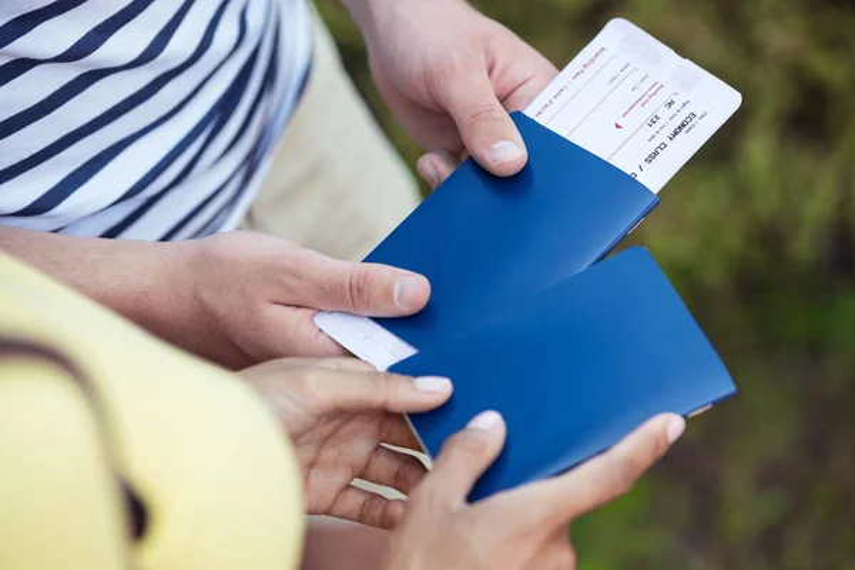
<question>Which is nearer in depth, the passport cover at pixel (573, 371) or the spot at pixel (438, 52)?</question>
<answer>passport cover at pixel (573, 371)</answer>
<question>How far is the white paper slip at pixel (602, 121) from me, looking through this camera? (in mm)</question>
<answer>553</answer>
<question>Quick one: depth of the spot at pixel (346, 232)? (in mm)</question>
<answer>671</answer>
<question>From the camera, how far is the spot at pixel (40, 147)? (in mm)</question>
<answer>511</answer>
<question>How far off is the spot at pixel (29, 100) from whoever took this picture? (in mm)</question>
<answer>502</answer>
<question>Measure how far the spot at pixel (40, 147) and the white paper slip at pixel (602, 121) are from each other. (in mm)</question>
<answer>239</answer>
